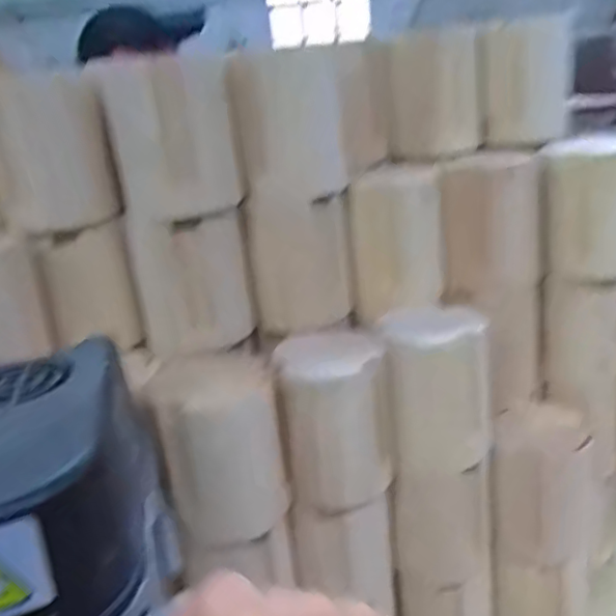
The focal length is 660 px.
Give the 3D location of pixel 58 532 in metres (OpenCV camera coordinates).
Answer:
(-0.085, 0.076, 0.223)

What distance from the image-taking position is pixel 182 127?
0.421 meters

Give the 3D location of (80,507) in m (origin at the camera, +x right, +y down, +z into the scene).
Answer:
(-0.080, 0.070, 0.231)

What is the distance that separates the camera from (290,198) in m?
0.485

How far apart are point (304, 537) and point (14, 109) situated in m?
0.366

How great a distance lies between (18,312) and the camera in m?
0.445

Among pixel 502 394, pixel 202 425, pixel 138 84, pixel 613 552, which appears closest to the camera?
pixel 202 425

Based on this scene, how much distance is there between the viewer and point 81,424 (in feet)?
0.841

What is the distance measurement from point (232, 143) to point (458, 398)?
235mm

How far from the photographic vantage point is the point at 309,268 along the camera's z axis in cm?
50.5

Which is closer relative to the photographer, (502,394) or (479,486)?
(479,486)

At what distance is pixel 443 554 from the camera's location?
0.492 m

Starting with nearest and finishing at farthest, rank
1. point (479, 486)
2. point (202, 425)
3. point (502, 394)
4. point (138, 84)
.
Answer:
point (202, 425)
point (138, 84)
point (479, 486)
point (502, 394)

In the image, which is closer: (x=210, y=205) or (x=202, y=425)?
(x=202, y=425)

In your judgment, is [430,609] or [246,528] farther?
[430,609]

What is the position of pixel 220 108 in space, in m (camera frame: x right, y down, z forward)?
(-0.058, -0.133, 0.438)

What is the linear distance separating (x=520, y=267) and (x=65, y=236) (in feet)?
1.111

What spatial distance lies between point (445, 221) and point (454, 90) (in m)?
0.120

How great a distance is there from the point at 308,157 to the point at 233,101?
0.069m

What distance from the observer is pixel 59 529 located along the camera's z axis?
223mm

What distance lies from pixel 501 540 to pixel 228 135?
1.201 ft

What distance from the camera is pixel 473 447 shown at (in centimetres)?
46.9

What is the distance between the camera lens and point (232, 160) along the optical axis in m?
0.456
